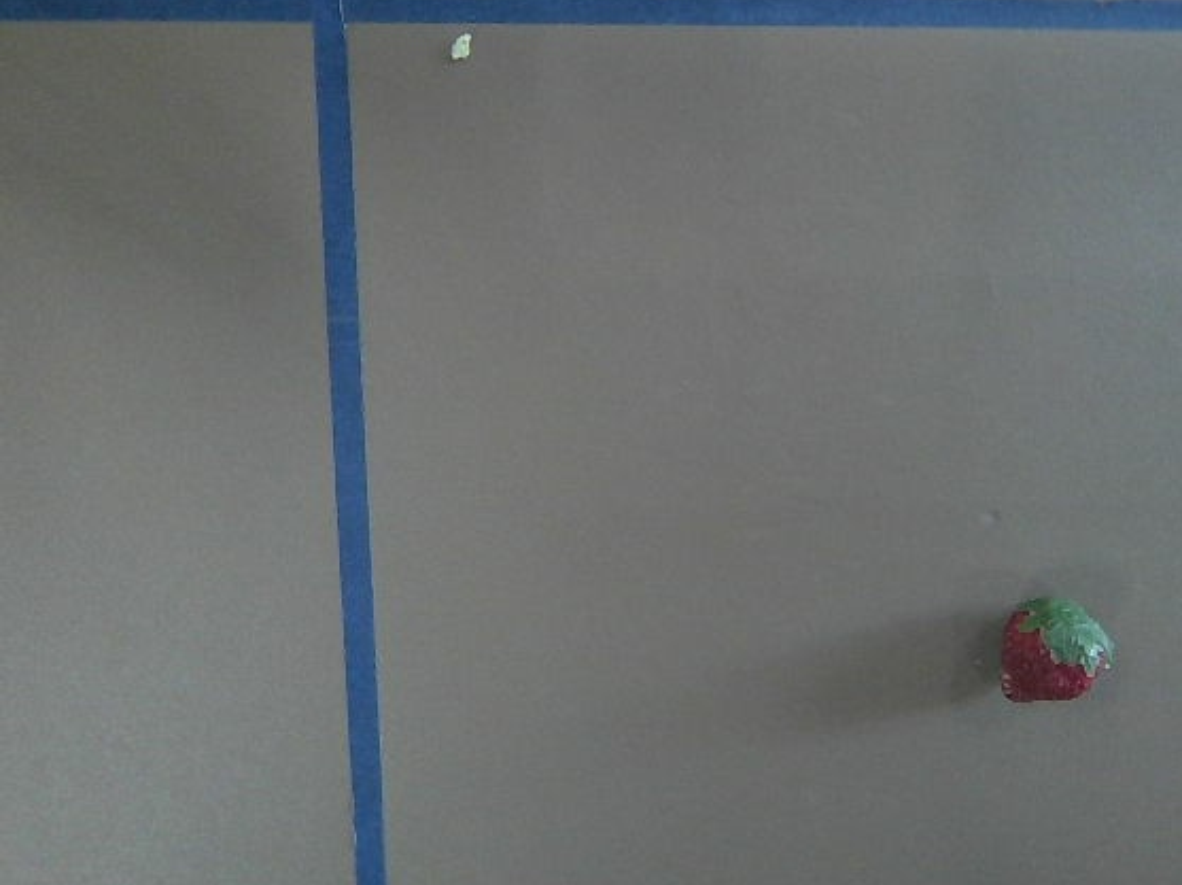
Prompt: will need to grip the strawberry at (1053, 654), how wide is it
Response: Probably around 3.3 cm.

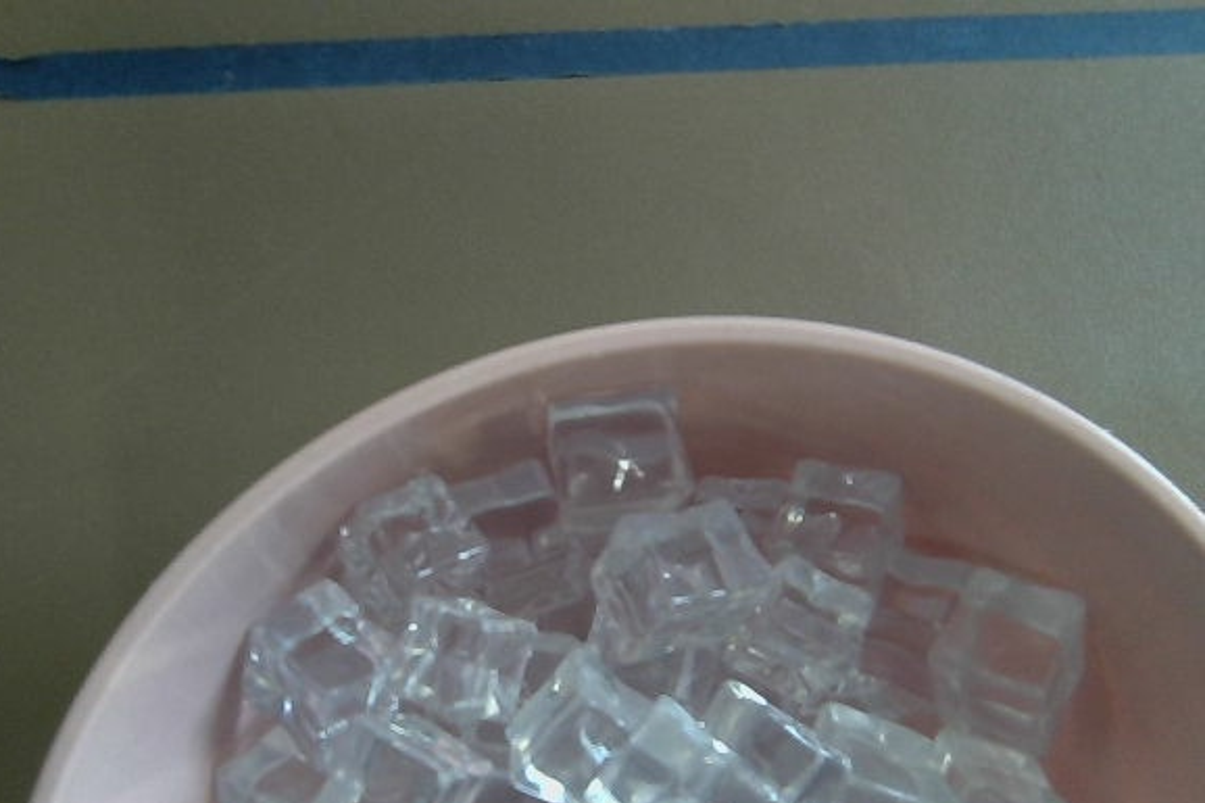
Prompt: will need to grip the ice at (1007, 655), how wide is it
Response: Probably around 2.6 cm.

